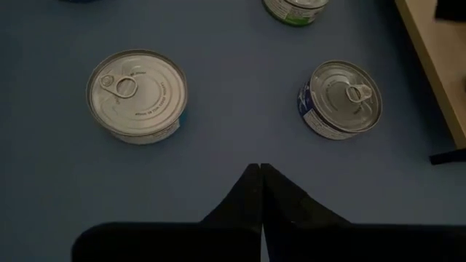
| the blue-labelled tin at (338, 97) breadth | 0.083 m. |
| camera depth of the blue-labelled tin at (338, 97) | 0.253 m. |
